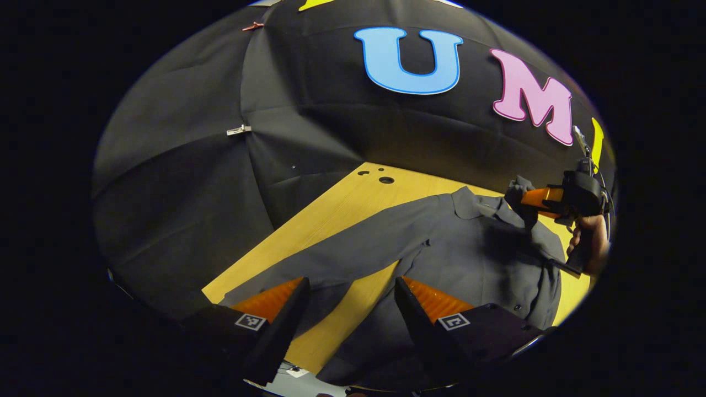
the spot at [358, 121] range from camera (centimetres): 58.3
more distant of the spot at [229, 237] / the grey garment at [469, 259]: spot at [229, 237]
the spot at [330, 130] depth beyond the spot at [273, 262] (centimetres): 37.0
